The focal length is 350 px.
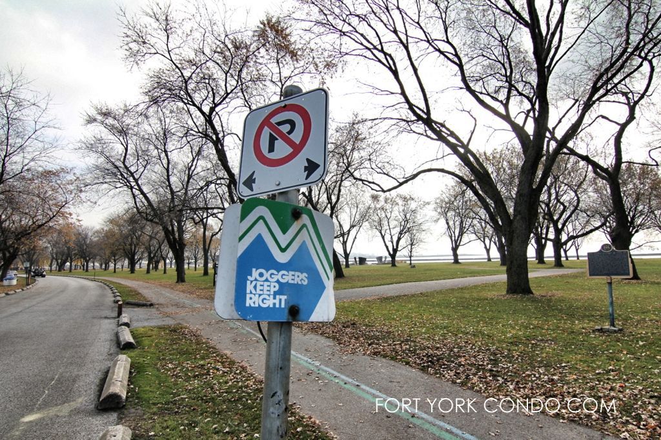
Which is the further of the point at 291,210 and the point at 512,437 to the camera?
the point at 512,437

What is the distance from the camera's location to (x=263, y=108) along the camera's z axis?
6.86 ft

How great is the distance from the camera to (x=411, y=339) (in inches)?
287

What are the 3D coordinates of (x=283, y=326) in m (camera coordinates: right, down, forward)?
(-0.23, 0.51, 1.66)

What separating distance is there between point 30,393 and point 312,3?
13.8m

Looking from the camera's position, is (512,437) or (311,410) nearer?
(512,437)

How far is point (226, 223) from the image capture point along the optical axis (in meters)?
1.72

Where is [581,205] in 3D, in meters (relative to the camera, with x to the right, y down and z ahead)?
(27.35, -1.58, 38.12)

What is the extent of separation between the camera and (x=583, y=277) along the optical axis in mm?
23047

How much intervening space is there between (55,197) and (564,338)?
96.5ft

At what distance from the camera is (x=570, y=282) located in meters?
19.4

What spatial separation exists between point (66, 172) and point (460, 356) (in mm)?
29824

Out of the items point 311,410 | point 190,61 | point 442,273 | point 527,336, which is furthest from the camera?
point 442,273

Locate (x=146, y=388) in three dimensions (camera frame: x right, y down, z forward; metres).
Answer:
(-2.53, 2.32, 4.80)

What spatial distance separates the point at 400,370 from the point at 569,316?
632 centimetres

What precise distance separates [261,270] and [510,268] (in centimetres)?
1455

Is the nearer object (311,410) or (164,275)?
(311,410)

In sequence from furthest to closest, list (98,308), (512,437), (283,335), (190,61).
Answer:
(190,61), (98,308), (512,437), (283,335)

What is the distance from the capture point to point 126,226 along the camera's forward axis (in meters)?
27.4

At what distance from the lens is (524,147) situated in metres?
14.4

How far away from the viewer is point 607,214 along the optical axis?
113ft

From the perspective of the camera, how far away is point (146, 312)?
12.7 m

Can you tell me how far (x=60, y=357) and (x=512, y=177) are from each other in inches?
897
